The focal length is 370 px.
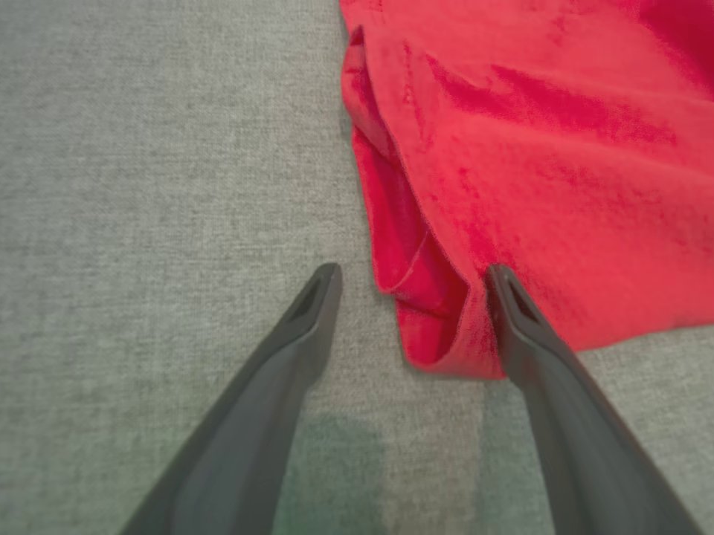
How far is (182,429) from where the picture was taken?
0.086 m

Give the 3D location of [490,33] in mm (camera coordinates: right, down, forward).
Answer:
(55, -97, 140)

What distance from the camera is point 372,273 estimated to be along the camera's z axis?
0.101 m

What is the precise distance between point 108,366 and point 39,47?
114 millimetres

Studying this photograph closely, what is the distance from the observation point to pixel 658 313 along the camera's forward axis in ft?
0.321

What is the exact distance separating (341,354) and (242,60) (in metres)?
0.106

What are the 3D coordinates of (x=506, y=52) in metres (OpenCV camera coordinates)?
(0.060, -0.088, 0.136)

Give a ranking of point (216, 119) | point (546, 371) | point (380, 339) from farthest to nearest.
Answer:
point (216, 119)
point (380, 339)
point (546, 371)

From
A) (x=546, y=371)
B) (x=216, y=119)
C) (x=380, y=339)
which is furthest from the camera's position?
(x=216, y=119)

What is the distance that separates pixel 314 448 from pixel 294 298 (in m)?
0.036

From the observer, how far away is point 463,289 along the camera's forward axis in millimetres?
97

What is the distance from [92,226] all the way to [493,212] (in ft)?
0.363

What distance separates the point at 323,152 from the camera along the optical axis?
0.114 meters

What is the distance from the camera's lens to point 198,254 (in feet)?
0.327

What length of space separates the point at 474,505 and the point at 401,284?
0.182 ft

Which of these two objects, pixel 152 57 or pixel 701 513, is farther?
pixel 152 57

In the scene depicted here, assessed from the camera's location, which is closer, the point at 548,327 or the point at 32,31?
the point at 548,327

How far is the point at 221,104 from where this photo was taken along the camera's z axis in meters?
0.118

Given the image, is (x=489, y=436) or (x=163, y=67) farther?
(x=163, y=67)

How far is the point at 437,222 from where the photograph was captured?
0.098 m

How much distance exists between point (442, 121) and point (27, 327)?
0.413 feet

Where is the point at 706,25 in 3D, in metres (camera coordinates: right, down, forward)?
(0.159, -0.111, 0.136)

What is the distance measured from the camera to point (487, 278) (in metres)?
0.095
